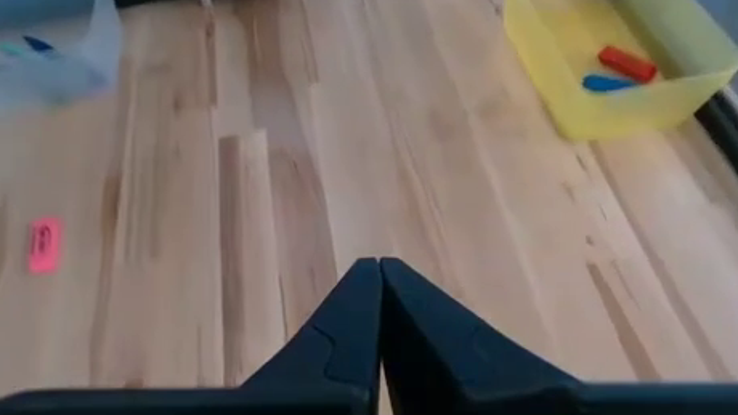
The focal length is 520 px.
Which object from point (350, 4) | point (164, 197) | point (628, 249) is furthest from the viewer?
point (350, 4)

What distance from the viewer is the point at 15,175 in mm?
456

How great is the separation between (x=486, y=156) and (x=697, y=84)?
0.528 ft

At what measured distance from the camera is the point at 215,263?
1.318ft

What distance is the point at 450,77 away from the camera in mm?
496

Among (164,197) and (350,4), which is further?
(350,4)

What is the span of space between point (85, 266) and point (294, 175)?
0.18 metres

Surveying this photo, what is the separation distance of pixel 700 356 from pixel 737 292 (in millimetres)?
59

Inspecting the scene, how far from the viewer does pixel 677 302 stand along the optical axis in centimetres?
37.4

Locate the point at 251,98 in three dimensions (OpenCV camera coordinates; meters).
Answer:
(-0.114, -0.105, 0.493)

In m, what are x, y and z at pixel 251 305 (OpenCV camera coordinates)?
(-0.088, 0.072, 0.383)

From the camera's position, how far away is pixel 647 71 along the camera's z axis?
0.48m

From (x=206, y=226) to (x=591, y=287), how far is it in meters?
0.30

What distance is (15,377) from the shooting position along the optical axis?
1.177 ft

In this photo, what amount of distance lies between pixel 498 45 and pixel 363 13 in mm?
146

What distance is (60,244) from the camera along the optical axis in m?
0.42

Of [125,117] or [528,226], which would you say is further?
[125,117]

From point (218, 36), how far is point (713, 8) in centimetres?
190.9

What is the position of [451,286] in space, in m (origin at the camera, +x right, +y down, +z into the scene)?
(0.059, 0.057, 0.386)

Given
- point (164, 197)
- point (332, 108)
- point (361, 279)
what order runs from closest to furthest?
point (361, 279) < point (164, 197) < point (332, 108)

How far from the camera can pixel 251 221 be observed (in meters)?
0.42

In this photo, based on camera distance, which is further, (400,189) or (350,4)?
(350,4)

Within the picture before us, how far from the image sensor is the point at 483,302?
0.38 m
